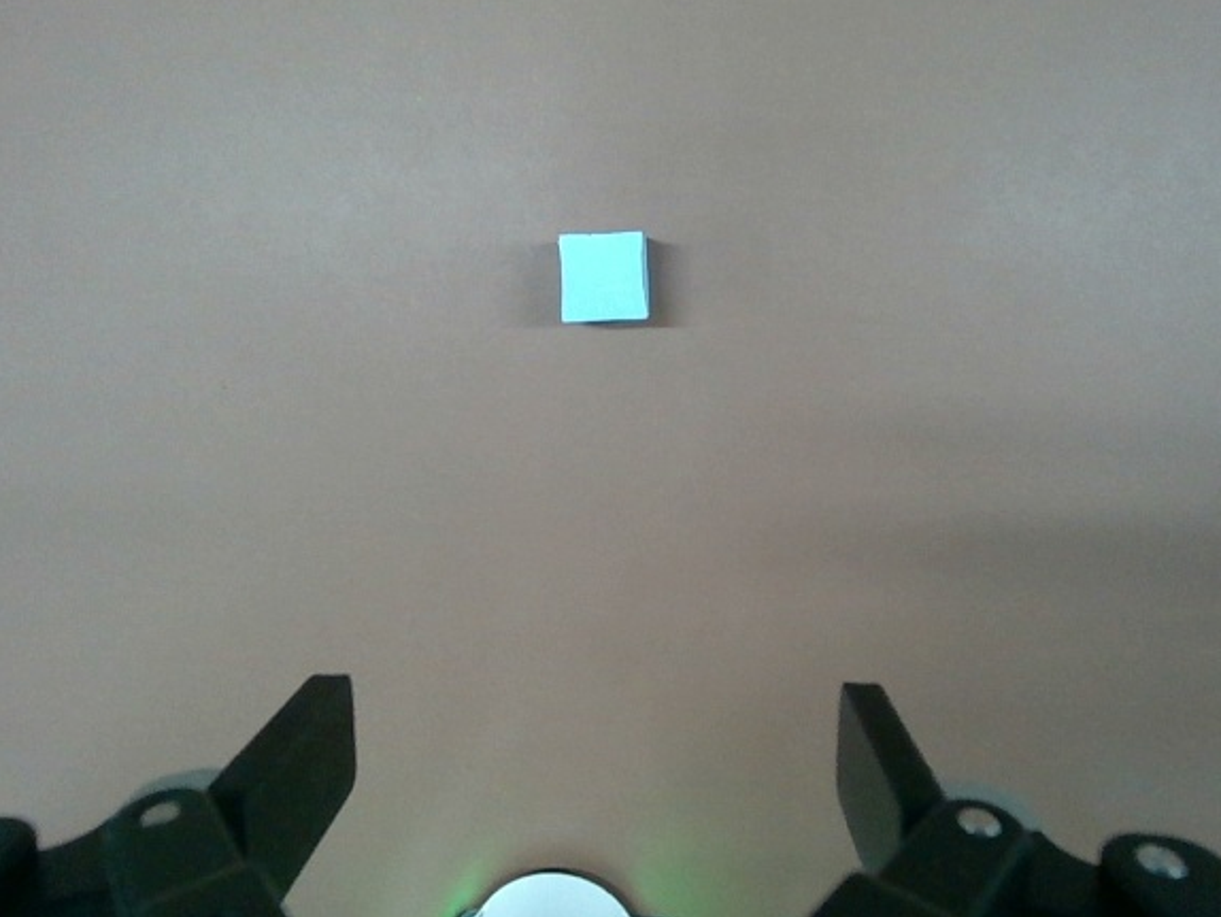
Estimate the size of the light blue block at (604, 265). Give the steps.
Physical size ≈ 5.9 cm
Opposite edges: (603, 235), (606, 320)
Apparent size = sqrt((606 - 603)^2 + (320 - 235)^2) = 85 px
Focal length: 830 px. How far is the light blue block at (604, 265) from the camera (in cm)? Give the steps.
Distance from the camera = focal length * physical size / apparent size = 830 * 5.9 / 85 = 57.6 cm
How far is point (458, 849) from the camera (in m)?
0.713
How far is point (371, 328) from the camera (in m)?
0.641
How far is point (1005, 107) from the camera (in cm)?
60.6
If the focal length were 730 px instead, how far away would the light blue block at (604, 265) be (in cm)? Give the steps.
Distance from the camera = focal length * physical size / apparent size = 730 * 5.9 / 85 = 50.7 cm
